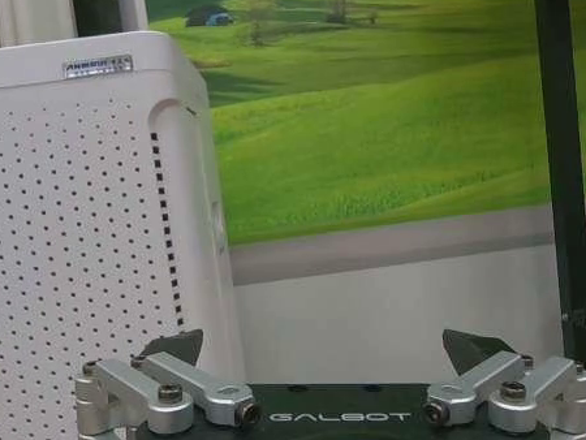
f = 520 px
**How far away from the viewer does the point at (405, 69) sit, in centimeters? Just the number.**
102.1

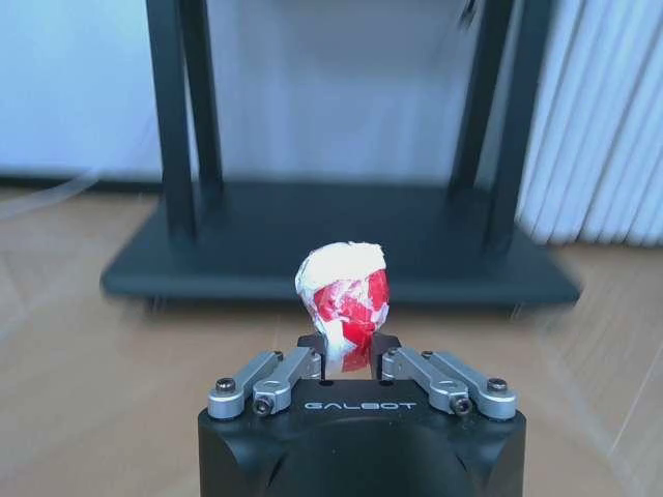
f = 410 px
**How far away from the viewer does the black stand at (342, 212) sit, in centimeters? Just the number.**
75.9

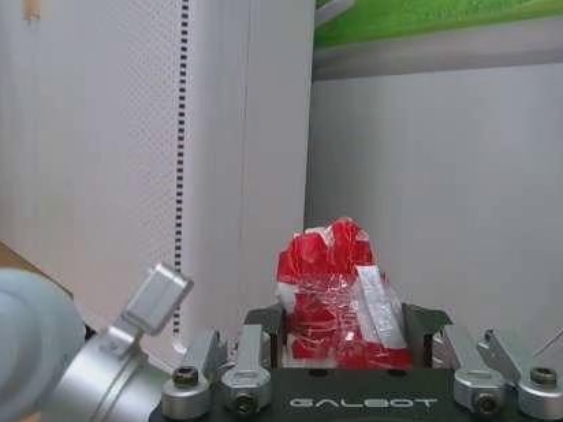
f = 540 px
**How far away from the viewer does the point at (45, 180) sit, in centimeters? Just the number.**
163.4

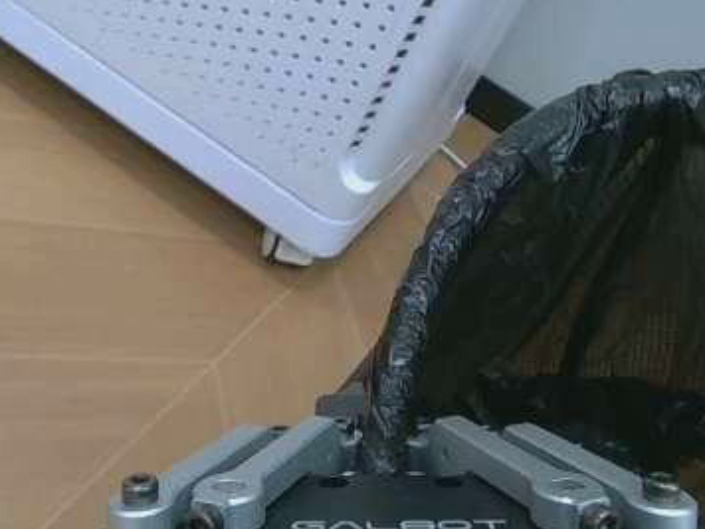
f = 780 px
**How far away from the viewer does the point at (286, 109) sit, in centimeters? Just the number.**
60.2

